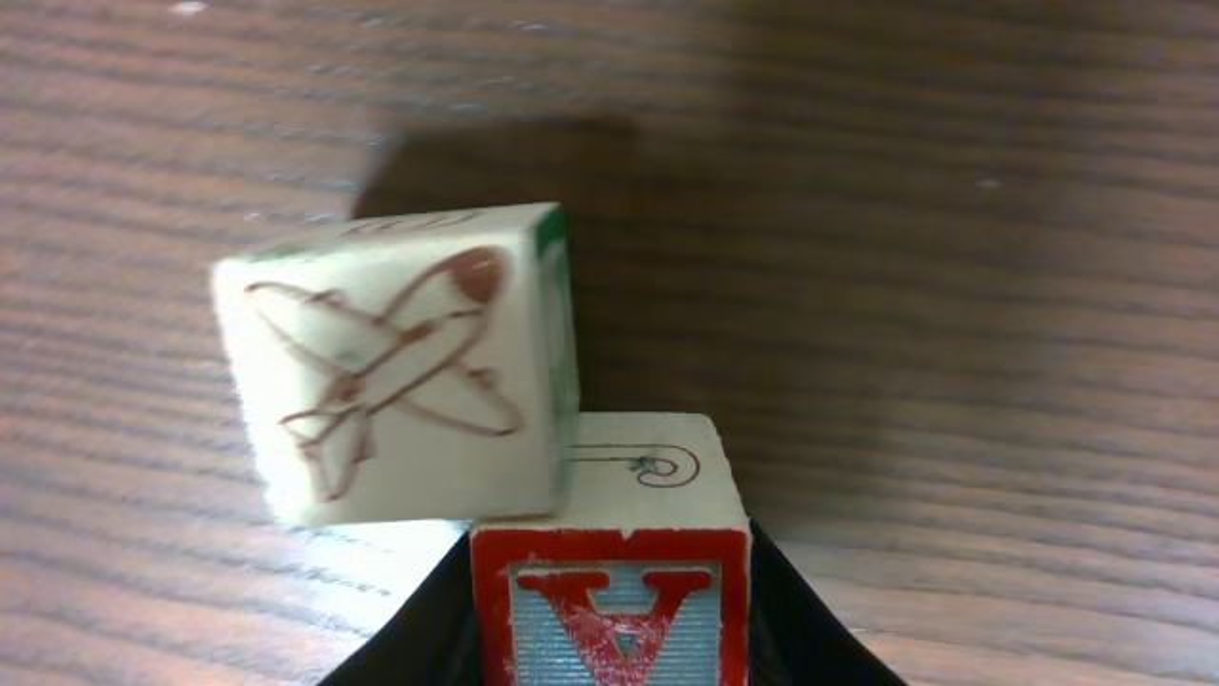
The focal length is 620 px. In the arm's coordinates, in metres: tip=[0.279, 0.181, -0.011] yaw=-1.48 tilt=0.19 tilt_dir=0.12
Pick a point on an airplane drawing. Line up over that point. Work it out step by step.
Airplane drawing: at (387, 353)
Where the gripper would land: (602, 567)
Gap right in the image ≈ -0.020 m
Gap up in the image ≈ 0.041 m
Image right, in the arm's axes = (cos(yaw), sin(yaw)) = (cos(-1.48), sin(-1.48)) = (0.091, -0.996)
Image up, in the arm's axes = (-sin(yaw), cos(yaw)) = (0.996, 0.091)
Move = gap right × image right + gap up × image up = -0.020 × (0.091, -0.996) + 0.041 × (0.996, 0.091) = (0.039, 0.024) m
Goal = tip + move = (0.279, 0.181) + (0.039, 0.024) = (0.318, 0.205) m
Distance to move = √(0.039² + 0.024²) = 0.046 m
Lined up to begin with (within 0.02 m)? 0.046 ≥ 0.02, so no
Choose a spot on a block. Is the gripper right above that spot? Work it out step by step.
Block: at (612, 580)
Where the gripper would land: (602, 567)
Gap right in the image ≈ 0.001 m
Gap up in the image ≈ 0.015 m (as if seen from straight overhead; perspective puts the point's pixel below the landing spot)
Image right, in the arm's axes = (cos(yaw), sin(yaw)) = (cos(-1.48), sin(-1.48)) = (0.091, -0.996)
Image up, in the arm's axes = (-sin(yaw), cos(yaw)) = (0.996, 0.091)
Move = gap right × image right + gap up × image up = 0.001 × (0.091, -0.996) + 0.015 × (0.996, 0.091) = (0.015, 0.000) m
Goal = tip + move = (0.279, 0.181) + (0.015, 0.000) = (0.294, 0.181) m
Distance to move = √(0.015² + 0.000²) = 0.015 m
Lined up (within 0.02 m)? 0.015 < 0.02, so yes
